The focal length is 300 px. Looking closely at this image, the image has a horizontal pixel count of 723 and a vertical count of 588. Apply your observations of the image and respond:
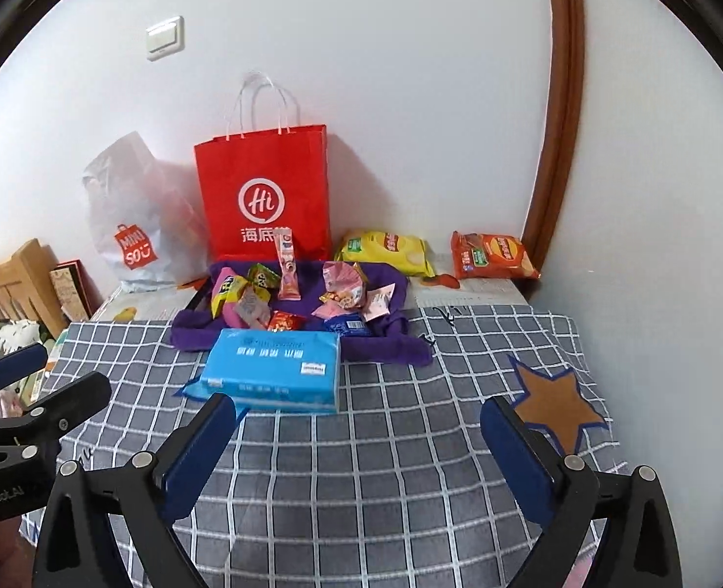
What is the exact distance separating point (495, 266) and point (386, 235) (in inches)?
9.23

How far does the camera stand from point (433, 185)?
0.582m

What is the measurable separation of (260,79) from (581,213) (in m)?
0.662

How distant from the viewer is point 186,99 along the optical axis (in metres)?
0.427

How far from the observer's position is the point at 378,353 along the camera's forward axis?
38.6cm

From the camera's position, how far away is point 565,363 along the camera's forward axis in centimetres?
38.7

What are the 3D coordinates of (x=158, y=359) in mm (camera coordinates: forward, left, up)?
(373, 307, -94)

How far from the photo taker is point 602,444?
259 millimetres

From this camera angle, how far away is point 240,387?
295mm

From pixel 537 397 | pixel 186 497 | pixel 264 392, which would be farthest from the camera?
pixel 537 397

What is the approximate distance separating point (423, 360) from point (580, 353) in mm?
324

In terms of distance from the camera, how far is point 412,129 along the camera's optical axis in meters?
0.512

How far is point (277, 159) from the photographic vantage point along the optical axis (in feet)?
1.436

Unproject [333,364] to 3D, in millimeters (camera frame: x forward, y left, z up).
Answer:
(317, 30, -75)

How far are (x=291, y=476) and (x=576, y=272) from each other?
1.986ft

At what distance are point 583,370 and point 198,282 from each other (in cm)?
74.9

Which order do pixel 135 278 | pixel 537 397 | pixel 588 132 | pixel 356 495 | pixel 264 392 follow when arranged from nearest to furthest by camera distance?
pixel 356 495 < pixel 264 392 < pixel 537 397 < pixel 588 132 < pixel 135 278

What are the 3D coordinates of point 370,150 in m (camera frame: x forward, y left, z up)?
(0.537, -0.017, 0.276)

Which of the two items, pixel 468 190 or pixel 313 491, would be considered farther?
pixel 468 190

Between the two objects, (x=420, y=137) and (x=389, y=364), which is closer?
(x=389, y=364)

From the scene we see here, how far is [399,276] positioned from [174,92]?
1.910 ft

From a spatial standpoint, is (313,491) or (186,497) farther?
(313,491)

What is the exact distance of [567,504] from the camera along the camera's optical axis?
45 mm
